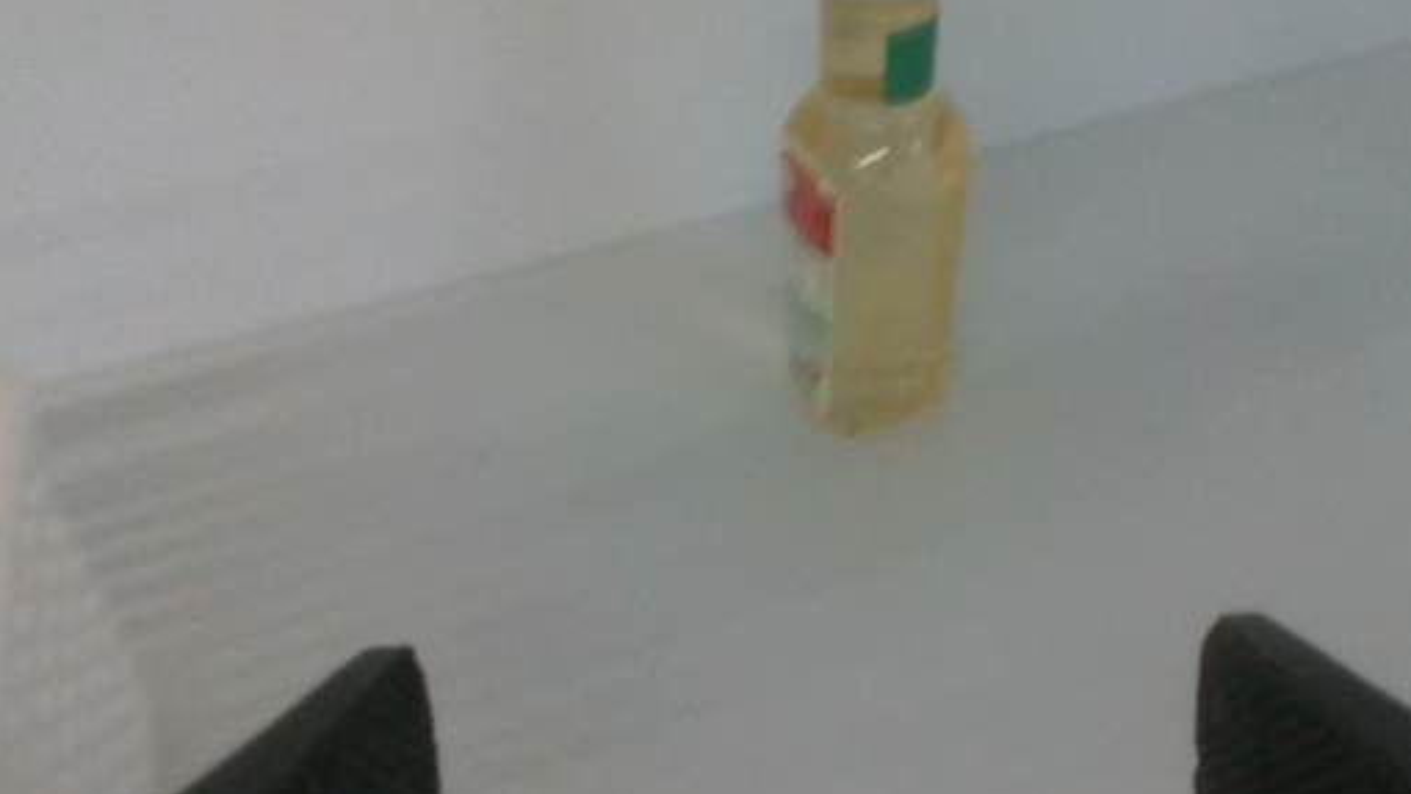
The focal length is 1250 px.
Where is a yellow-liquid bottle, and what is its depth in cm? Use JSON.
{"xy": [878, 148], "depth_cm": 43.9}
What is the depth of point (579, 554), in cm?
49.6
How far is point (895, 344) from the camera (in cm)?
49.8
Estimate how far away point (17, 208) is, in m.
0.49
